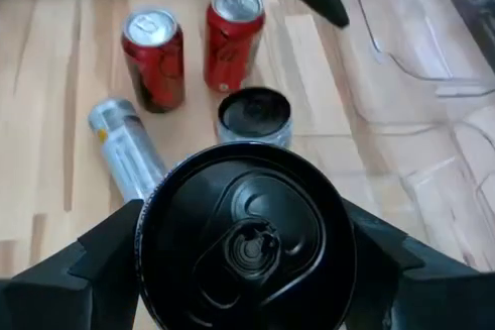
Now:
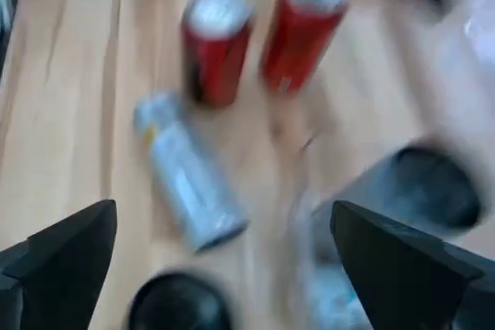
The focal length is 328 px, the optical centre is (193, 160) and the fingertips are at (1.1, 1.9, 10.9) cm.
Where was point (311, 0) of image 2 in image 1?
[232, 13]
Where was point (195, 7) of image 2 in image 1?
[130, 25]
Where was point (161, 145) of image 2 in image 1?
[112, 144]
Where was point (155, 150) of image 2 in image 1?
[107, 150]
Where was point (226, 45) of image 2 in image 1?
[160, 57]
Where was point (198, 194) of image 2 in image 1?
[143, 186]
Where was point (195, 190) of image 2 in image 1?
[140, 182]
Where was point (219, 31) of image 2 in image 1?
[152, 45]
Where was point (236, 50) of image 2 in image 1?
[171, 60]
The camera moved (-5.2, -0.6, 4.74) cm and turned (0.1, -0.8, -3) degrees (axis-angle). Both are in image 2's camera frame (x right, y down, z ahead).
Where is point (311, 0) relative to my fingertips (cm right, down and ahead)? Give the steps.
Match in image 1: (232, 13)
Lens distortion: small
With the camera's turn undone = (232, 13) rotated by (-0.1, 0.8, 3) degrees = (244, 16)
Disparity in x = 244 - 311 = -67 px
Pixels from centre = 244 - 193 = 51 px
Depth = (focal length * move right - pixels from centre * move ahead) / disparity = (328 * (-5.2) - 51 * 4.74) / (-67) = (-1705.6 - 241.74) / (-67) = -1947.34 / (-67) = 29.1 cm
Right of the camera = (x - centre x) * depth / focal length = (311 - 193) * 29.1 / 328 = 10.5 cm
Down from the camera = (y - centre y) * depth / focal length = (0 - 160) * 29.1 / 328 = -14.2 cm
Offset = (right, down, depth) - fingertips = (10.5, -14.2, 29.1) - (1.1, 1.9, 10.9) = (9.4, -16.1, 18.2) cm
Between the fingers? no
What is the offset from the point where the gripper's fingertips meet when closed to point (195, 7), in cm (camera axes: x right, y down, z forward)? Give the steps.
Match in image 1: (130, 25)
Lens distortion: small
With the camera's turn undone = (130, 25) rotated by (-0.1, 0.8, 3) degrees = (142, 23)
Disparity in x = 142 - 195 = -53 px
Pixels from centre = 142 - 193 = -51 px
Depth = (focal length * move right - pixels from centre * move ahead) / disparity = (328 * (-5.2) - (-51) * 4.74) / (-53) = (-1705.6 - (-241.74)) / (-53) = -1463.86 / (-53) = 27.6 cm
Right of the camera = (x - centre x) * depth / focal length = (195 - 193) * 27.6 / 328 = 0.2 cm
Down from the camera = (y - centre y) * depth / focal length = (7 - 160) * 27.6 / 328 = -12.9 cm
Offset = (right, down, depth) - fingertips = (0.2, -12.9, 27.6) - (1.1, 1.9, 10.9) = (-0.9, -14.8, 16.7) cm
Between the fingers? no
